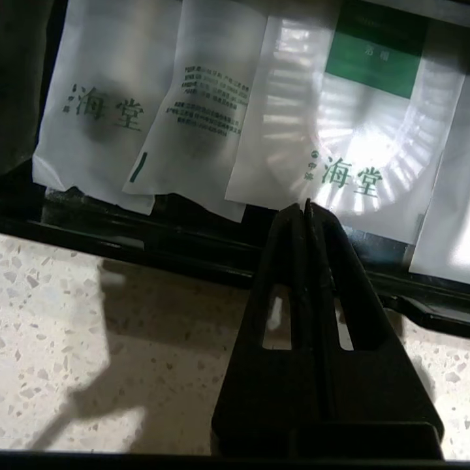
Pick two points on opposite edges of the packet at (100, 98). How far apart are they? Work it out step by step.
Actual size ≈ 3.4 cm
Opposite edges: (49, 91), (158, 106)
Size in the image = √((158 − 49)² + (106 − 91)²) = 110 px
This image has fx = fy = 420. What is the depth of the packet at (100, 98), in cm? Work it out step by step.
Distance = focal length × actual size ÷ size in the image = 420 × 3.4 ÷ 110 = 13.0 cm
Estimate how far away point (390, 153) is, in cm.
13.7
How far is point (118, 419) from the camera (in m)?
0.17
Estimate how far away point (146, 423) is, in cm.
16.6
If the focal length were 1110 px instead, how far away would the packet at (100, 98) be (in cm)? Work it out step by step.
Distance = focal length × actual size ÷ size in the image = 1110 × 3.4 ÷ 110 = 34.3 cm
